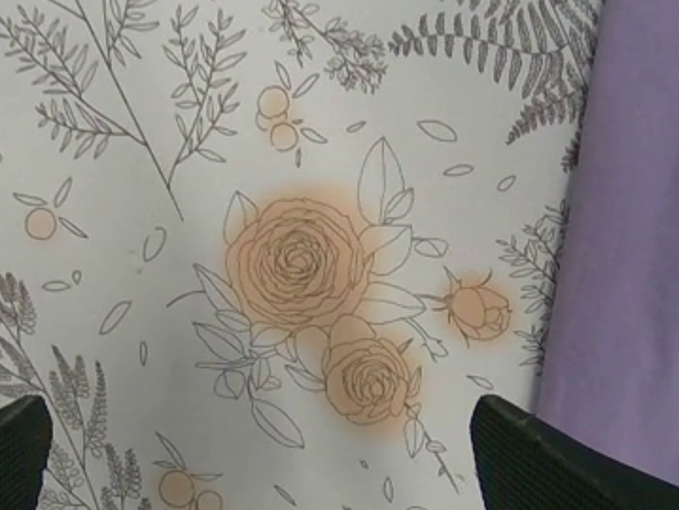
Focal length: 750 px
Query: how far between point <625, 153> and point <592, 237>
[A] 55 mm
[B] 26 mm
[C] 12 mm
Result: B
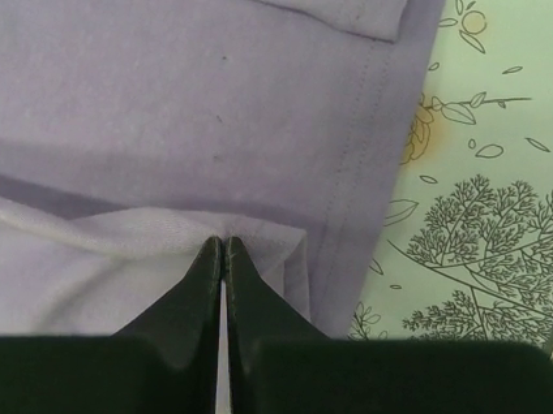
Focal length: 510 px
Query: how far between point <274, 215> and point <284, 219>
Result: 4 mm
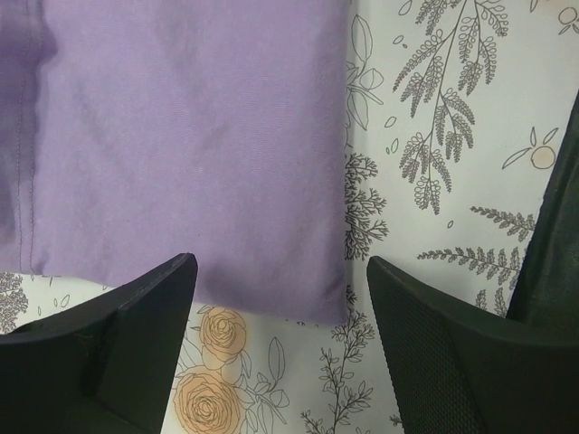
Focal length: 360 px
Query: how far between point <308, 108> and point <288, 145>
Result: 16 mm
